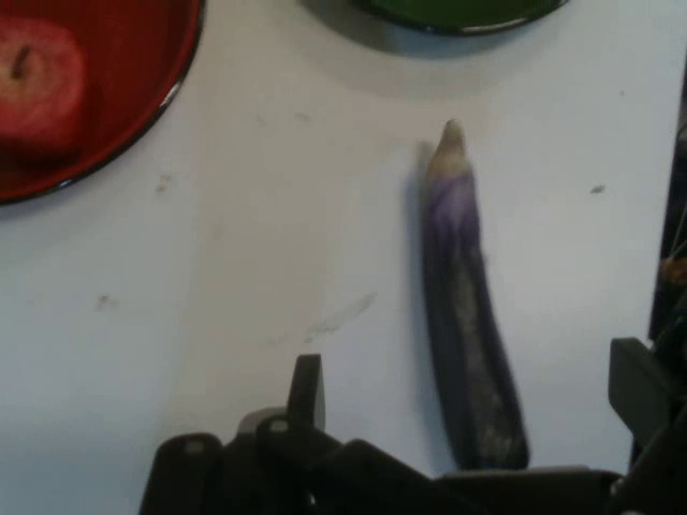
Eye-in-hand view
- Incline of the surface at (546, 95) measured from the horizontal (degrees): 0
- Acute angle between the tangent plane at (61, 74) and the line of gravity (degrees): 61
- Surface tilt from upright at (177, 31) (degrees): 36
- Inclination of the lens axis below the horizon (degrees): 81
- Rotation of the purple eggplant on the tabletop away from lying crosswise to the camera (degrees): 80
